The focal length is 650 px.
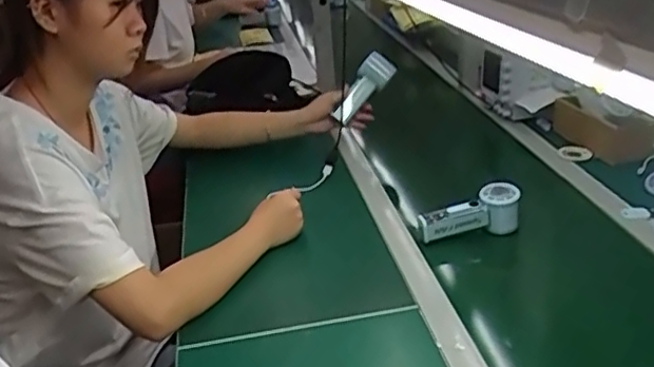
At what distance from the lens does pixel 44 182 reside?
792mm

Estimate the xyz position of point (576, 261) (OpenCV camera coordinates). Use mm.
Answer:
(447, 139, 1174)

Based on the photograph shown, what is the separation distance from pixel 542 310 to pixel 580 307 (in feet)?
0.419

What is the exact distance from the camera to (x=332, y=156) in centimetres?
115.9

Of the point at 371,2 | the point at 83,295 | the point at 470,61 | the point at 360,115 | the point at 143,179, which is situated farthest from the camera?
the point at 371,2

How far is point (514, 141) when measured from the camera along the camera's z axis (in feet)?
4.318

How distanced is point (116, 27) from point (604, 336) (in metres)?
0.936

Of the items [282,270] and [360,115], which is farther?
[360,115]

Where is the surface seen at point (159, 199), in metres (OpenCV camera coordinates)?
(-0.294, 0.029, 1.152)

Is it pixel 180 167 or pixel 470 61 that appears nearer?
pixel 180 167

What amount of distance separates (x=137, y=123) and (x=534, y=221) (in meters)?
0.775

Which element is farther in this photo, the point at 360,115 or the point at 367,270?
the point at 360,115

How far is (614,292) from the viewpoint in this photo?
107.4 cm

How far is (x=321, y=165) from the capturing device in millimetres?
1149

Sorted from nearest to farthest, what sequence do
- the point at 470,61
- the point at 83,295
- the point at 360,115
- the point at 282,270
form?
the point at 83,295, the point at 282,270, the point at 360,115, the point at 470,61

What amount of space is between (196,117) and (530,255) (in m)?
0.715

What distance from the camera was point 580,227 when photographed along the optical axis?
112.7 centimetres

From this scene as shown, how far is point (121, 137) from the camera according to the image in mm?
1060

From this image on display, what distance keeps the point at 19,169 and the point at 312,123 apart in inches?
22.28

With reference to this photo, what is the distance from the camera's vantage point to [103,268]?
788 millimetres

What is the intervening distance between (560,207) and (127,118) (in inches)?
30.30

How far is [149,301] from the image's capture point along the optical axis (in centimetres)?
79.9

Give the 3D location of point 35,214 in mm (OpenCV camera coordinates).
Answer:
(-350, 37, 785)
